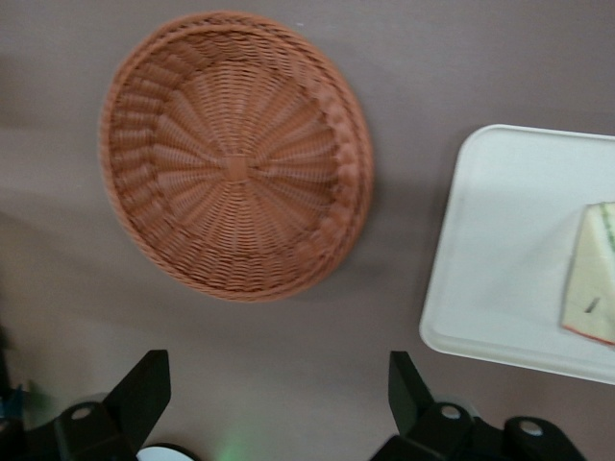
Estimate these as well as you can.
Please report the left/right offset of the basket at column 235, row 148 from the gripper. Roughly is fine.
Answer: left 7 centimeters
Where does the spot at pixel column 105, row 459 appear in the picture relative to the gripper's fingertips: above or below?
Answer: below
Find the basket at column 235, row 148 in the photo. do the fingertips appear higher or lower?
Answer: lower
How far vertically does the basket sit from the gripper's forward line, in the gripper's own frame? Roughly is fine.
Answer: up 11 centimeters
